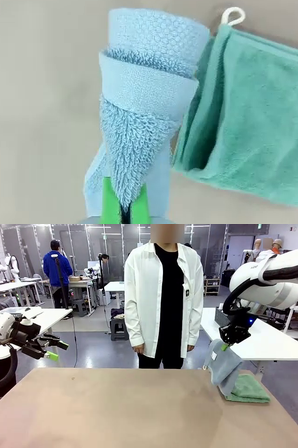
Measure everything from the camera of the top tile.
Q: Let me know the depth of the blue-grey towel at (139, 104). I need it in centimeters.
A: 12.6 centimeters.
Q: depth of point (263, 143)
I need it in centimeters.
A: 33.0 centimeters.
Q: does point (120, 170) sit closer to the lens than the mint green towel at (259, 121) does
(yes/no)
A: Yes.
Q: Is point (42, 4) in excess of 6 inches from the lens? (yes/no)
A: Yes.
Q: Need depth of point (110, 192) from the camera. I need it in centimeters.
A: 13.4 centimeters.
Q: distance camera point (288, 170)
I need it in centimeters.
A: 33.8 centimeters.
